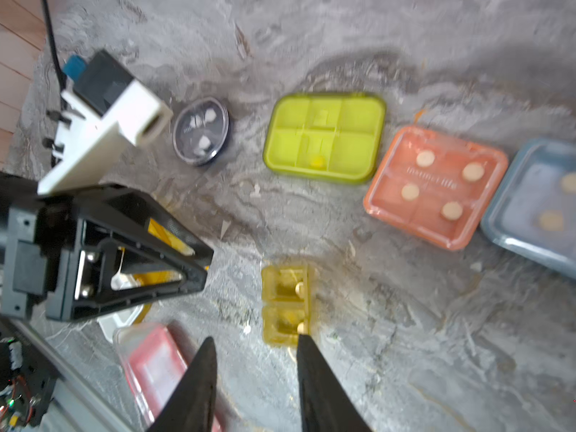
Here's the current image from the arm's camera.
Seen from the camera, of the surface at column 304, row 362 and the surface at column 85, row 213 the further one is the surface at column 85, row 213.
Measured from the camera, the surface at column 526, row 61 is 0.195m away.
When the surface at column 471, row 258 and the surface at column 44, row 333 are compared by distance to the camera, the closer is the surface at column 471, row 258.
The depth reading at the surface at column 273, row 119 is 0.228m.
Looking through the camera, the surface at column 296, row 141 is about 0.216m away.
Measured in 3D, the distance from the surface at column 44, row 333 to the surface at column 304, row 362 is 0.438m.
